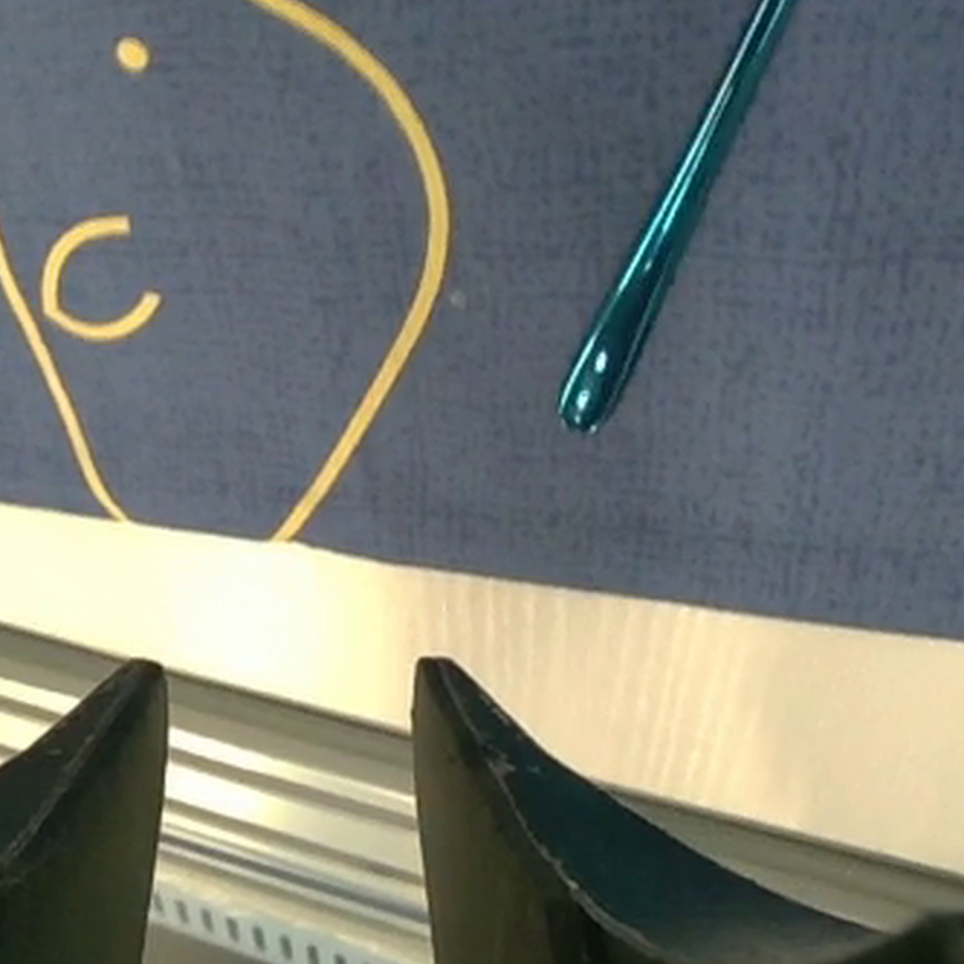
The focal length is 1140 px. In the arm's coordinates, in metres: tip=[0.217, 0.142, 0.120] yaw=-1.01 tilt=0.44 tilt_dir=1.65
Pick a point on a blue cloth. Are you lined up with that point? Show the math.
Blue cloth: pixel (936, 398)
Going straight down, the gripper lands at: (498, 310)
Offset right in the picture ≈ 0.082 m
Offset up in the picture ≈ 0.001 m
Picture right, in the arm's axes = (cos(yaw), sin(yaw)) = (cos(-1.01), sin(-1.01)) = (0.532, -0.847)
Picture up, in the arm's axes = (-sin(yaw), cos(yaw)) = (0.847, 0.532)
Move = offset right × picture right + offset up × picture up = 0.082 × (0.532, -0.847) + 0.001 × (0.847, 0.532) = (0.044, -0.069) m
Goal = tip + move = (0.217, 0.142) + (0.044, -0.069) = (0.261, 0.073) m
Distance to move = √(0.044² + (-0.069)²) = 0.082 m
Lined up (within 0.02 m)? 0.082 ≥ 0.02, so no
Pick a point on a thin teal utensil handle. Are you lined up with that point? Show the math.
Thin teal utensil handle: pixel (600, 369)
Going straight down, the gripper lands at: (498, 310)
Offset right in the picture ≈ 0.022 m
Offset up in the picture ≈ -0.008 m
Picture right, in the arm's axes = (cos(yaw), sin(yaw)) = (cos(-1.01), sin(-1.01)) = (0.532, -0.847)
Picture up, in the arm's axes = (-sin(yaw), cos(yaw)) = (0.847, 0.532)
Move = offset right × picture right + offset up × picture up = 0.022 × (0.532, -0.847) + (-0.008) × (0.847, 0.532) = (0.005, -0.023) m
Goal = tip + move = (0.217, 0.142) + (0.005, -0.023) = (0.222, 0.119) m
Distance to move = √(0.005² + (-0.023)²) = 0.024 m
Lined up (within 0.02 m)? 0.024 ≥ 0.02, so no
